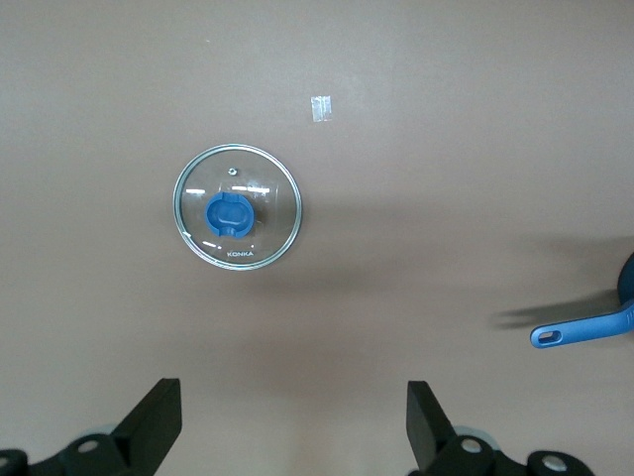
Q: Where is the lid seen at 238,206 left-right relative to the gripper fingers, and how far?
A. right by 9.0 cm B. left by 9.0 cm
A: B
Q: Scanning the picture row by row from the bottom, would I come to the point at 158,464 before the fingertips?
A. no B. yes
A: B
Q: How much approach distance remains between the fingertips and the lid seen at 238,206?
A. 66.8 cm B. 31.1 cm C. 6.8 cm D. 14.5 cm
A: B
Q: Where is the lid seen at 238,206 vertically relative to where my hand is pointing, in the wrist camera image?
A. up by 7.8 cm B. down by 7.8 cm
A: A
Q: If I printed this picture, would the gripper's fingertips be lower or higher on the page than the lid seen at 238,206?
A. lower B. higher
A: A
